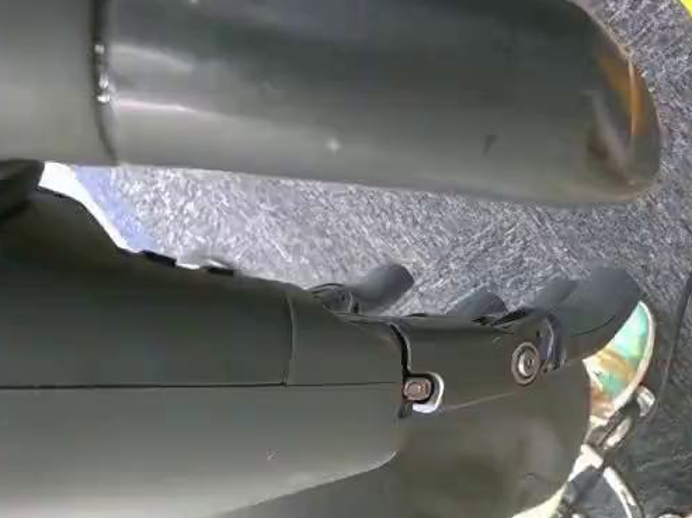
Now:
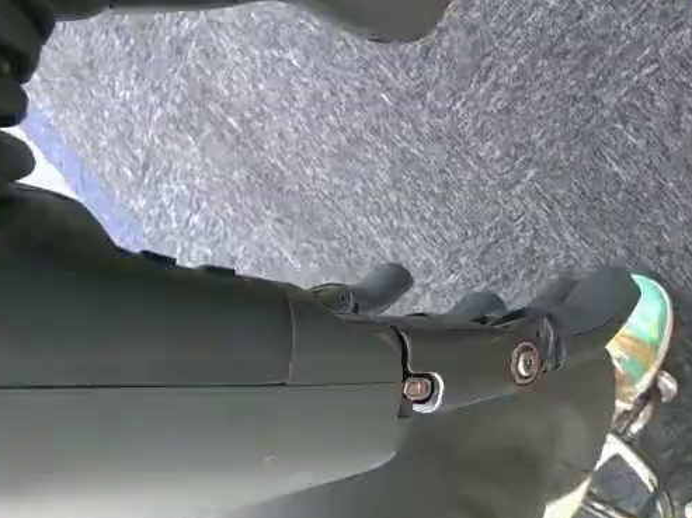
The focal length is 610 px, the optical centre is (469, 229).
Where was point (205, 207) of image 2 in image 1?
[200, 195]
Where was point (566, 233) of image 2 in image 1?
[555, 247]
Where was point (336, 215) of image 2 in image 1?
[329, 213]
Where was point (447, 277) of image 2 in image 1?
[436, 281]
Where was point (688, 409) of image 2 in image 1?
[666, 424]
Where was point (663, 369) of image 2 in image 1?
[642, 385]
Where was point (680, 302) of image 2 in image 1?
[662, 321]
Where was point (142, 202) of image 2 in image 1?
[137, 187]
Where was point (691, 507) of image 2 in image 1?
out of view
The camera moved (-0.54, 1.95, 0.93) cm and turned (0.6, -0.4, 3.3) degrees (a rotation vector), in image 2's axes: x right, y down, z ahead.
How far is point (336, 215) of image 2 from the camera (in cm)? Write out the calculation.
In image 1: (329, 213)
Lens distortion: small
Corrected for the turn = (329, 213) rotated by (-0.6, 0.4, -3.3) degrees = (333, 227)
Parallax in y = 227 - 215 = 12 px
Pixels from centre = 227 - 229 = -2 px
Depth = (focal length * move down - pixels from centre * move ahead) / parallax = (610 * 1.95 - (-2) * 0.93) / 12 = (1189.5 - (-1.86)) / 12 = 1191.36 / 12 = 99.3 cm
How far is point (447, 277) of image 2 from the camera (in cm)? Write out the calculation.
In image 1: (436, 281)
Lens distortion: small
Corrected for the turn = (436, 281) rotated by (-0.6, 0.4, -3.3) degrees = (443, 289)
Parallax in y = 289 - 277 = 12 px
Pixels from centre = 289 - 229 = 60 px
Depth = (focal length * move down - pixels from centre * move ahead) / parallax = (610 * 1.95 - 60 * 0.93) / 12 = (1189.5 - 55.8) / 12 = 1133.7 / 12 = 94.5 cm
